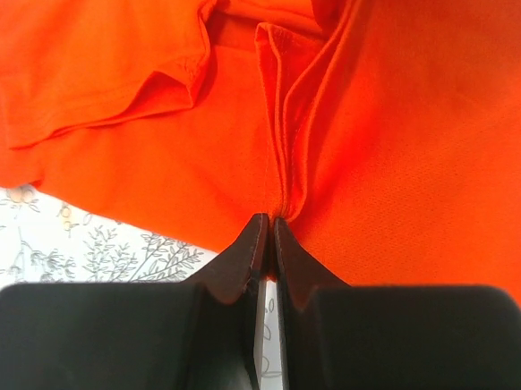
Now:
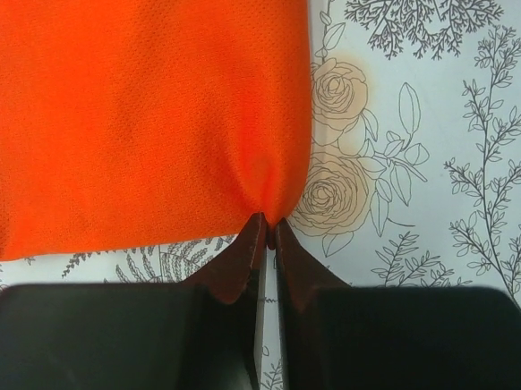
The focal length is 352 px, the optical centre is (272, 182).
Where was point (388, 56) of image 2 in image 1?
out of view
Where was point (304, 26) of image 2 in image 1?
out of view
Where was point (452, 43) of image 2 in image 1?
out of view
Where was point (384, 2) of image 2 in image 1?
out of view
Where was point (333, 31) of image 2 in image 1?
out of view
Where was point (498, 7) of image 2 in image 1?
out of view
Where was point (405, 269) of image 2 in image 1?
out of view
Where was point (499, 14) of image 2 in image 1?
out of view
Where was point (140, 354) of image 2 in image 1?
on the gripper
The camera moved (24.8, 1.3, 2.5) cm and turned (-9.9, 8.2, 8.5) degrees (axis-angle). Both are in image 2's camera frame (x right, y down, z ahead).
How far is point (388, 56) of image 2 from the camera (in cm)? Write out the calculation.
In image 1: out of view, so can't triangulate
Estimated depth: about 13.9 cm
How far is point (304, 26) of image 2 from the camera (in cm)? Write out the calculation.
In image 1: out of view, so can't triangulate
Estimated depth: about 13.6 cm
